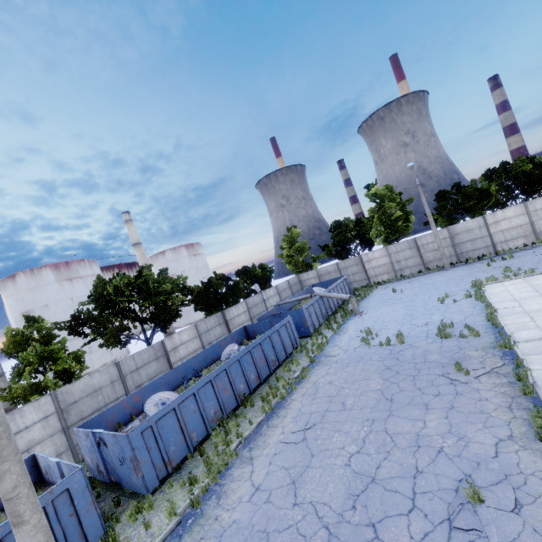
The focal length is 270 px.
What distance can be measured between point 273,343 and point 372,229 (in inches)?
1003

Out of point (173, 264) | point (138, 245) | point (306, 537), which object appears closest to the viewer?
point (306, 537)

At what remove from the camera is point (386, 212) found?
31.0 m

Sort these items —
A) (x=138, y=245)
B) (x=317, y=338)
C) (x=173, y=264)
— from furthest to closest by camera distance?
(x=173, y=264), (x=138, y=245), (x=317, y=338)

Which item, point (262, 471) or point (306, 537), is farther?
point (262, 471)

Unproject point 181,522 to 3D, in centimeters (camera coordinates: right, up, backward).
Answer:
(-248, -697, -753)

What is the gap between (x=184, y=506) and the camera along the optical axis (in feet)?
25.8

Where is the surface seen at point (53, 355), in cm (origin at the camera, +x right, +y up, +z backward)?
(-1460, -566, -1822)

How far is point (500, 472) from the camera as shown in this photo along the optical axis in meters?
5.77

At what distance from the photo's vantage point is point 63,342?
1758 centimetres

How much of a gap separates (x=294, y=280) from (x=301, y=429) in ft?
83.4

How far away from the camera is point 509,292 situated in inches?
597

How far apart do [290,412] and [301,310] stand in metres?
9.36

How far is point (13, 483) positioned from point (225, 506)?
5151 mm

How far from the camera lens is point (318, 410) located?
10500 millimetres

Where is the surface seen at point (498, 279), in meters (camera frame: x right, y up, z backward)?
(15.10, -0.53, -18.00)

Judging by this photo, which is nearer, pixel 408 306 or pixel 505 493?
pixel 505 493

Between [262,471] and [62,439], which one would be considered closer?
[262,471]

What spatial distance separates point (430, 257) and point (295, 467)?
25862 mm

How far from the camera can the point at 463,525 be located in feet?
16.6

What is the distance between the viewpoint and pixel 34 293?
126 feet

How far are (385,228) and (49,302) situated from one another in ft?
151

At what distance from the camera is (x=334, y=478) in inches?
283
